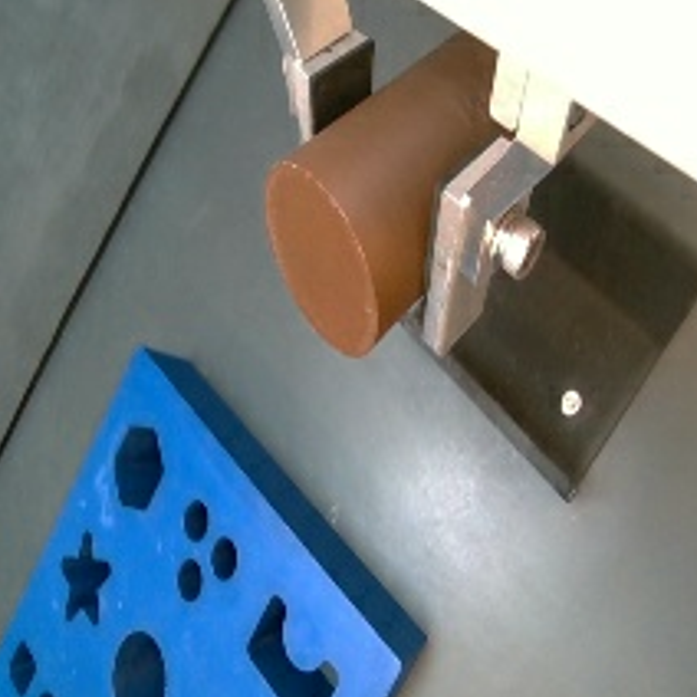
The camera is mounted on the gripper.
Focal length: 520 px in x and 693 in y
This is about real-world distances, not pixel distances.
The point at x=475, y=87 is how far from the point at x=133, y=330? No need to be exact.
Approximately 35 cm.
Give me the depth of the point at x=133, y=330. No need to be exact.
Estimated at 42 cm.
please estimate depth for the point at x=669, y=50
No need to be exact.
Looks like 6 cm.
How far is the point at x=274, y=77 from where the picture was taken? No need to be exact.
Roughly 40 cm from the viewpoint.
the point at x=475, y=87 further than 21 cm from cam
no
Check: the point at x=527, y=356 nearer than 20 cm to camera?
no
